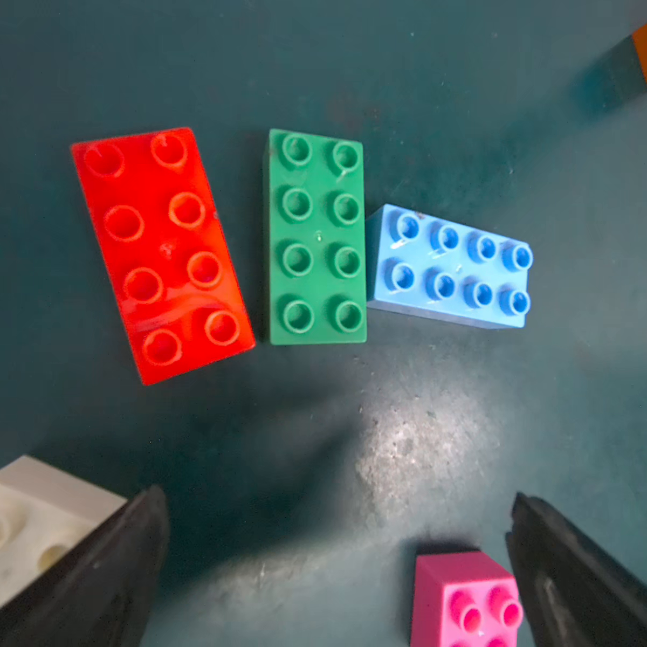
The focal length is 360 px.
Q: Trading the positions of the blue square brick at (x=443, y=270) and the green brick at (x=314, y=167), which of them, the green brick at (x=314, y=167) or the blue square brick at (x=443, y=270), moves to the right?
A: The green brick
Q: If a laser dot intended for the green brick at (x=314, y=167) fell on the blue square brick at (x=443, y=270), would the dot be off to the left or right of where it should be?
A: Right
